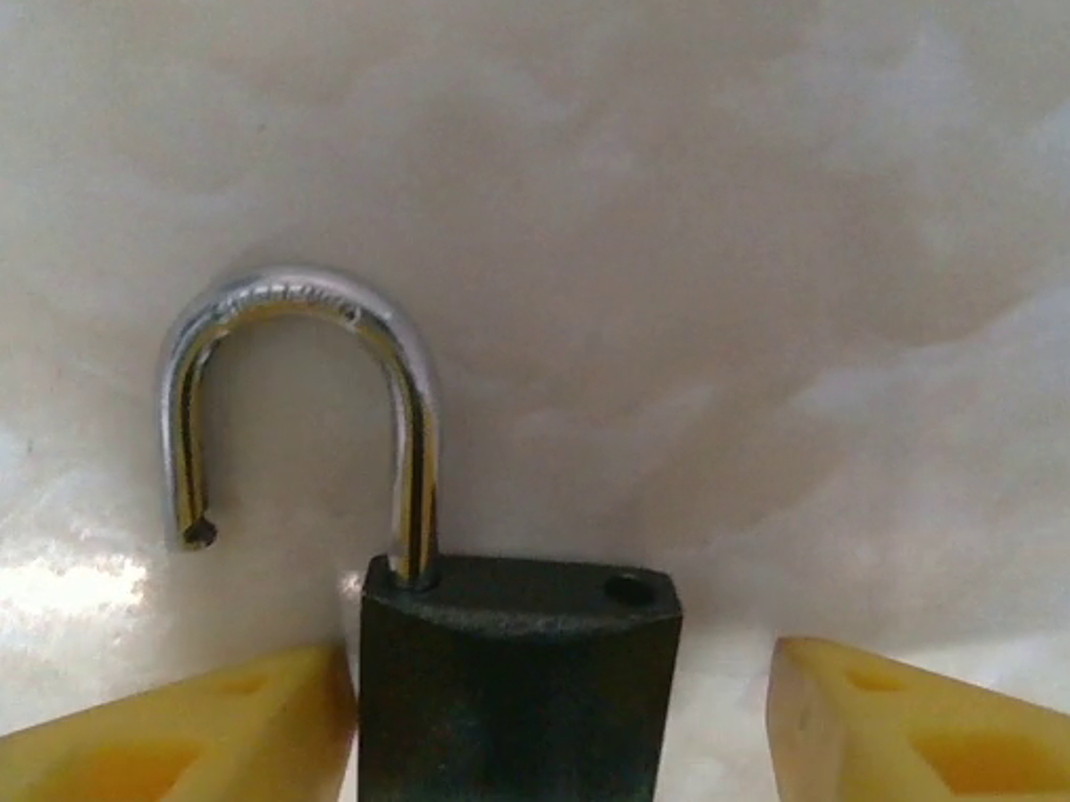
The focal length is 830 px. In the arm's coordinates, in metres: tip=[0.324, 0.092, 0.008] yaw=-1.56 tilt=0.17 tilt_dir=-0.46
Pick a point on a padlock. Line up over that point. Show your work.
Padlock: pixel (517, 676)
Spot straight below the gripper: (553, 681)
Error right in the image: about -0.004 m
Error up in the image: about 0.010 m
Image right, in the arm's axes = (cos(yaw), sin(yaw)) = (cos(-1.56), sin(-1.56)) = (0.011, -1.000)
Image up, in the arm's axes = (-sin(yaw), cos(yaw)) = (1.000, 0.011)
Move = error right * image right + error up * image up = -0.004 * (0.011, -1.000) + 0.010 * (1.000, 0.011) = (0.010, 0.004) m
Target = tip + move = (0.324, 0.092) + (0.010, 0.004) = (0.334, 0.096) m
Length of the move = sqrt(0.010^2 + 0.004^2) = 0.011 m
Lined up already (within 0.02 m)? 0.011 < 0.02, so yes
